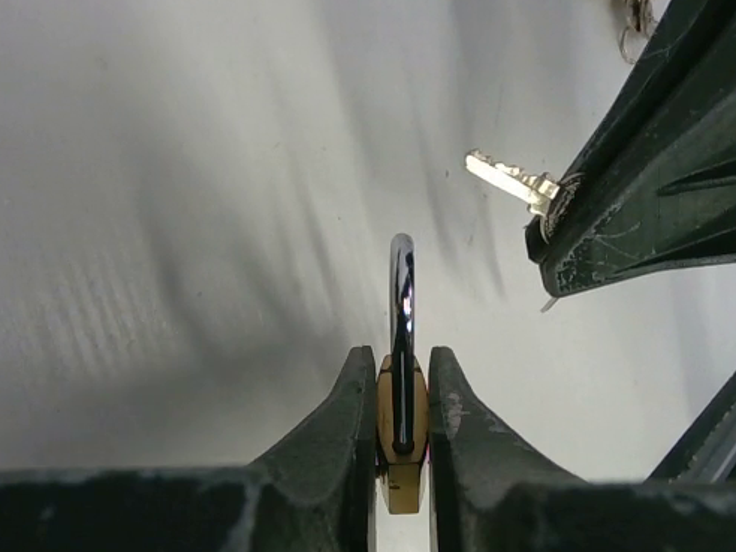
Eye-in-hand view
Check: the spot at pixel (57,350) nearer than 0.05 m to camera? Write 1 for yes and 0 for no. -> 0
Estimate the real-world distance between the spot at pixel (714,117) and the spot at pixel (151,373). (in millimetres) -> 131 mm
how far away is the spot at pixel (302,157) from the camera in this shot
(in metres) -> 0.157 m
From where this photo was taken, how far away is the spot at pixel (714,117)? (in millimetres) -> 115 mm
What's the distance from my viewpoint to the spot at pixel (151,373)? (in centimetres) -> 13.0 cm
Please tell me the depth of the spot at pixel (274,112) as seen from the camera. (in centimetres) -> 15.2 cm
